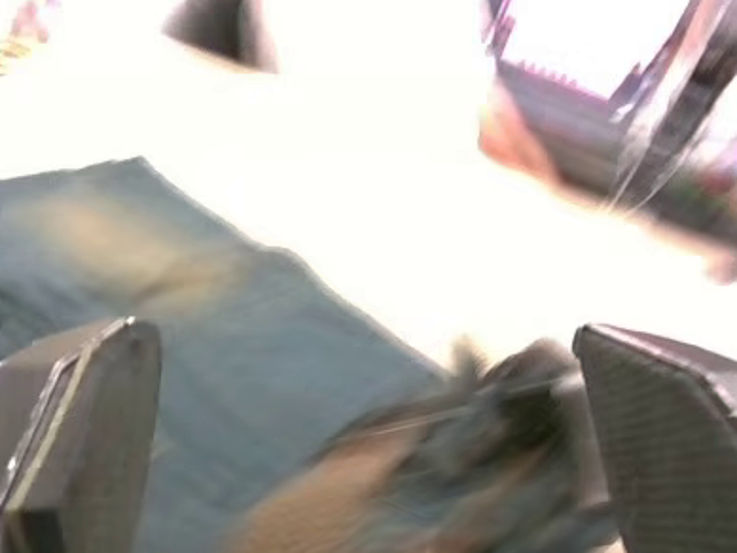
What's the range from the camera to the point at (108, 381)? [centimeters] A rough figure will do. About 7 cm
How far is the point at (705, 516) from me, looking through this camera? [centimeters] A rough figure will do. About 7 cm
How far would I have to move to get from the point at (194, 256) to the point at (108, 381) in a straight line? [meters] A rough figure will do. About 0.45 m
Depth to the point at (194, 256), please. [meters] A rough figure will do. About 0.51 m
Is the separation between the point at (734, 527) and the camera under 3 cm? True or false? False
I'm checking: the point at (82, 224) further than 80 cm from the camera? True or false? False
